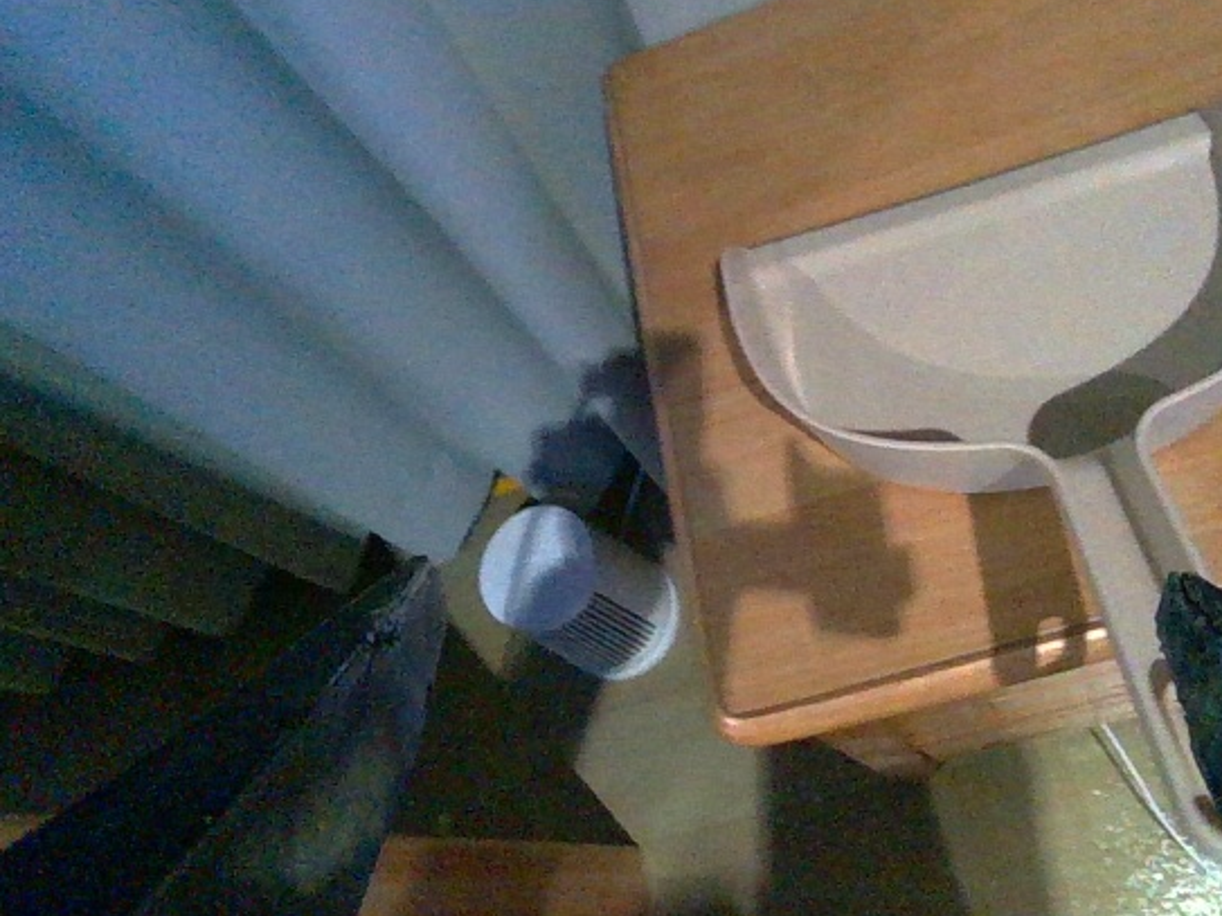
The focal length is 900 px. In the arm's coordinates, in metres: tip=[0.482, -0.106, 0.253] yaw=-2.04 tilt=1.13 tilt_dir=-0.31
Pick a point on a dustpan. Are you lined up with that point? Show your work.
Dustpan: pixel (1013, 307)
Going straight down, the gripper lands at: (953, 865)
Offset right in the image: about 0.054 m
Offset up in the image: about 0.217 m
Image right, in the arm's axes = (cos(yaw), sin(yaw)) = (cos(-2.04), sin(-2.04)) = (-0.452, -0.892)
Image up, in the arm's axes = (-sin(yaw), cos(yaw)) = (0.892, -0.452)
Move = offset right * image right + offset up * image up = 0.054 * (-0.452, -0.892) + 0.217 * (0.892, -0.452) = (0.169, -0.146) m
Target = tip + move = (0.482, -0.106) + (0.169, -0.146) = (0.651, -0.252) m
Length of the move = sqrt(0.169^2 + (-0.146)^2) = 0.223 m
Lined up (within 0.02 m)? 0.223 >= 0.02, so no
